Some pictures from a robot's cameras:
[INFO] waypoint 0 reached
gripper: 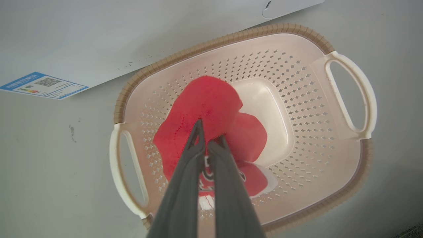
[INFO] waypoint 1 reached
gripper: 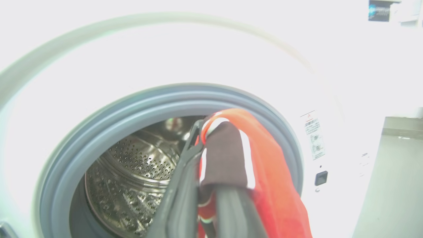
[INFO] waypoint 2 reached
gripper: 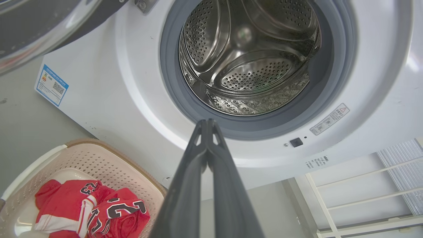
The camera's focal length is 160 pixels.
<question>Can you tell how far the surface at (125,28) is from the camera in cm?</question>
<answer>The surface at (125,28) sits about 29.7 centimetres away.</answer>
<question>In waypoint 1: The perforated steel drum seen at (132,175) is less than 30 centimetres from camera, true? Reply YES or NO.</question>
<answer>NO</answer>
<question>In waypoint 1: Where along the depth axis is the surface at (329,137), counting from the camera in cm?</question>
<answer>Looks like 23.7 centimetres.</answer>
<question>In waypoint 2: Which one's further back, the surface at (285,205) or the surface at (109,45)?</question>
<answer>The surface at (285,205), it's more distant.</answer>
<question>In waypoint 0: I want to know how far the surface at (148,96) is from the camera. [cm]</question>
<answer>I'd estimate 24.3 centimetres.</answer>
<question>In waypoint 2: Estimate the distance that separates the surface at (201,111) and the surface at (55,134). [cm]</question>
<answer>I get 40.1 centimetres.</answer>
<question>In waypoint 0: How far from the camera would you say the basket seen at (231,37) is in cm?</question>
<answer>Approximately 21.4 centimetres.</answer>
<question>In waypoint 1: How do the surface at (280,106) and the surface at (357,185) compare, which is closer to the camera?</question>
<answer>The surface at (280,106) is closer to the camera.</answer>
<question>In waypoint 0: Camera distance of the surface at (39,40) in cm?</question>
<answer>18.5 centimetres from the camera.</answer>
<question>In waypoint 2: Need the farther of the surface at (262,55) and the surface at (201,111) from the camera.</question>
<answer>Probably the surface at (262,55).</answer>
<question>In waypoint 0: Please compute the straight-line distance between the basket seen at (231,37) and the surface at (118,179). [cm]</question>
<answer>That's roughly 21.3 centimetres.</answer>
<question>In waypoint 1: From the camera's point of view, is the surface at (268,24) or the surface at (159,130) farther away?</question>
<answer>The surface at (159,130).</answer>
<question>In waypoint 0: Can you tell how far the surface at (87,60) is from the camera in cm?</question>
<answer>25.9 centimetres or so.</answer>
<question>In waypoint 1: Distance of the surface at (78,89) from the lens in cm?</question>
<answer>Estimated at 13.8 centimetres.</answer>
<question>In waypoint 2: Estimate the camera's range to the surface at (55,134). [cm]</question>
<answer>Its depth is about 42.6 centimetres.</answer>
